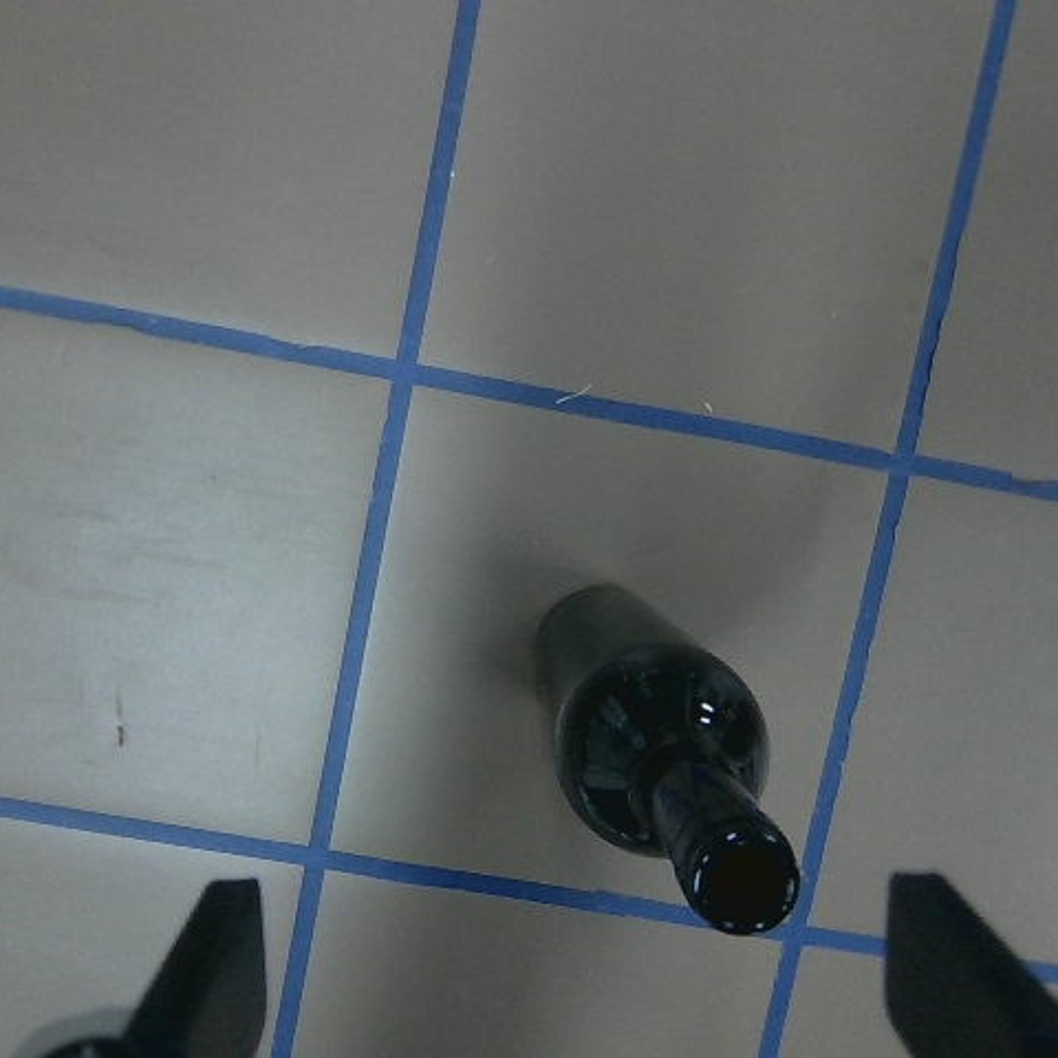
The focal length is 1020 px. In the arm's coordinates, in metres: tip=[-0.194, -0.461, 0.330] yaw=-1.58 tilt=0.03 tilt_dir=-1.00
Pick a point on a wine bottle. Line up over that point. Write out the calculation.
Wine bottle: at (662, 728)
Spot straight below the gripper: (498, 591)
Gap right in the picture ≈ 0.045 m
Gap up in the picture ≈ -0.019 m
Picture right, in the arm's axes = (cos(yaw), sin(yaw)) = (cos(-1.58), sin(-1.58)) = (-0.009, -1.000)
Picture up, in the arm's axes = (-sin(yaw), cos(yaw)) = (1.000, -0.009)
Move = gap right * picture right + gap up * picture up = 0.045 * (-0.009, -1.000) + (-0.019) * (1.000, -0.009) = (-0.019, -0.045) m
New position = tip + move = (-0.194, -0.461) + (-0.019, -0.045) = (-0.213, -0.506) m
Length of the move = sqrt((-0.019)^2 + (-0.045)^2) = 0.049 m
Lined up already (within 0.02 m)? 0.049 >= 0.02, so no
